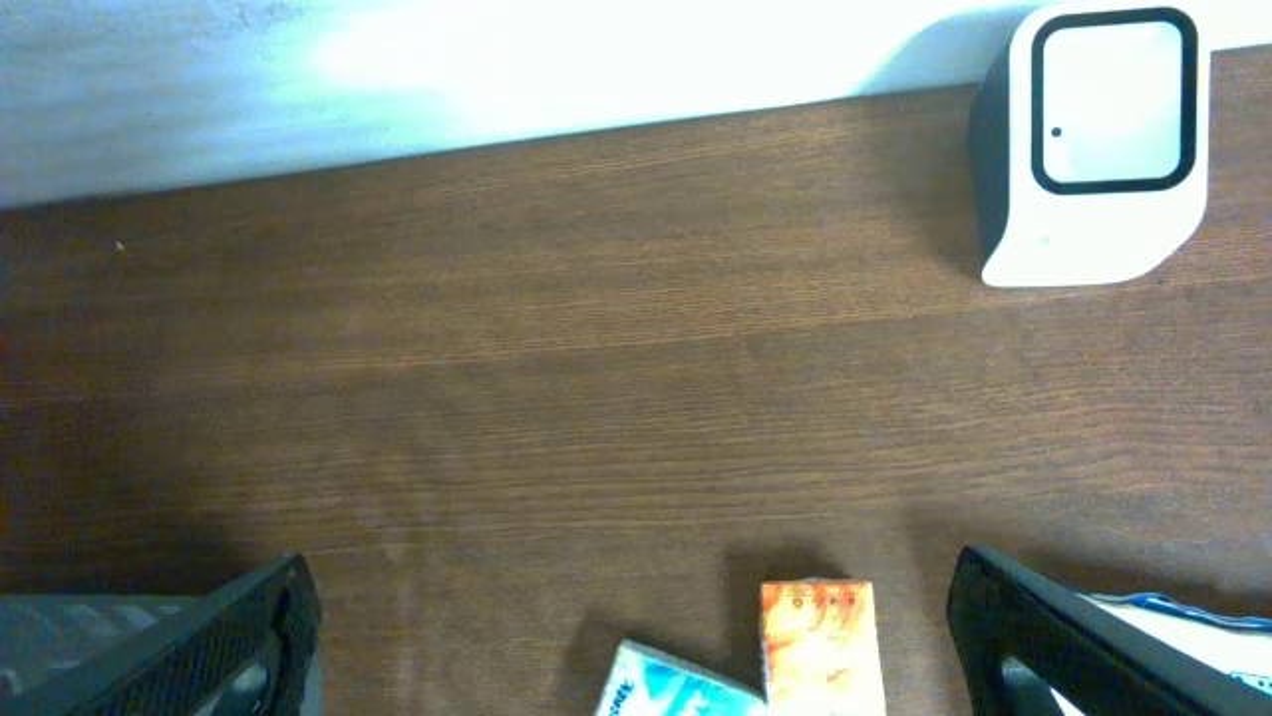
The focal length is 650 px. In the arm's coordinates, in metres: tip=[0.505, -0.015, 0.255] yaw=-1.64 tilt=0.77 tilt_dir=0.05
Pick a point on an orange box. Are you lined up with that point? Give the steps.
Orange box: at (815, 641)
Spot straight below the gripper: (691, 571)
Error right in the picture ~ 0.058 m
Error up in the picture ~ -0.031 m
Picture right, in the arm's axes = (cos(yaw), sin(yaw)) = (cos(-1.64), sin(-1.64)) = (-0.069, -0.998)
Picture up, in the arm's axes = (-sin(yaw), cos(yaw)) = (0.998, -0.069)
Move = error right * picture right + error up * picture up = 0.058 * (-0.069, -0.998) + (-0.031) * (0.998, -0.069) = (-0.035, -0.056) m
Goal = tip + move = (0.505, -0.015) + (-0.035, -0.056) = (0.470, -0.071) m
Distance to move = sqrt((-0.035)**2 + (-0.056)**2) = 0.066 m
Lined up (within 0.02 m)? 0.066 >= 0.02, so no
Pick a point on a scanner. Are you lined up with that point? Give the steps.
Scanner: at (1092, 148)
Spot straight below the gripper: (691, 571)
Error right in the picture ~ 0.200 m
Error up in the picture ~ 0.197 m
Picture right, in the arm's axes = (cos(yaw), sin(yaw)) = (cos(-1.64), sin(-1.64)) = (-0.069, -0.998)
Picture up, in the arm's axes = (-sin(yaw), cos(yaw)) = (0.998, -0.069)
Move = error right * picture right + error up * picture up = 0.200 * (-0.069, -0.998) + 0.197 * (0.998, -0.069) = (0.183, -0.213) m
Goal = tip + move = (0.505, -0.015) + (0.183, -0.213) = (0.688, -0.228) m
Distance to move = sqrt(0.183**2 + (-0.213)**2) = 0.281 m
Lined up (within 0.02 m)? 0.281 >= 0.02, so no
